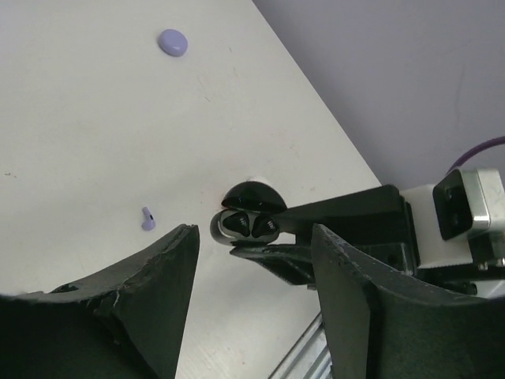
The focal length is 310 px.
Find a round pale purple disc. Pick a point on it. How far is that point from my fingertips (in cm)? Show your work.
Where the fingertips would meet: at (253, 230), depth ~ 14.9 cm
Round pale purple disc: at (172, 41), depth ~ 54.2 cm
Ahead = object depth - fingertip depth = 54.2 - 14.9 = 39.3 cm
Right of the fingertips ~ -14.2 cm
Down from the fingertips ~ -28.4 cm
Distance = sqrt(ahead**2 + right**2 + down**2) = sqrt(39.3**2 + (-14.2)**2 + (-28.4)**2) = 50.5 cm
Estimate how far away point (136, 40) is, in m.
0.526
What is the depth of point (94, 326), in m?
0.057
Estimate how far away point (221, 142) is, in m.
0.539
